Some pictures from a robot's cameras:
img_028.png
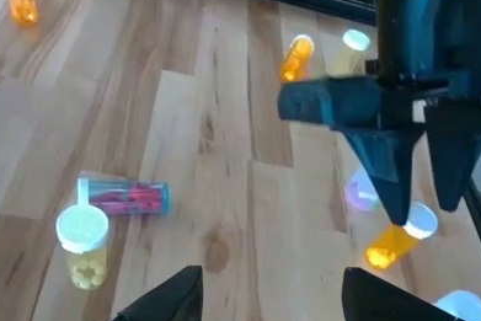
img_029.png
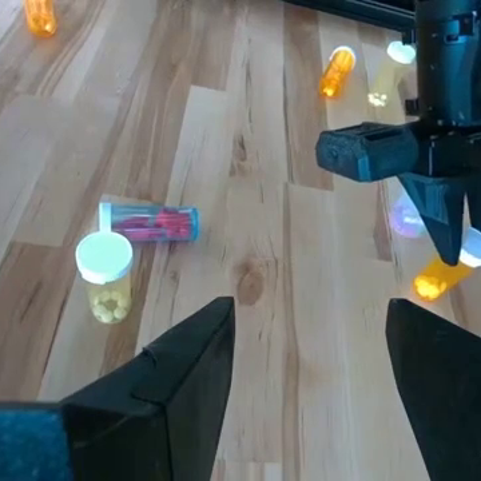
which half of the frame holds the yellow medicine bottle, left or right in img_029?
left
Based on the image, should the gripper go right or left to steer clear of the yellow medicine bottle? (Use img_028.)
right
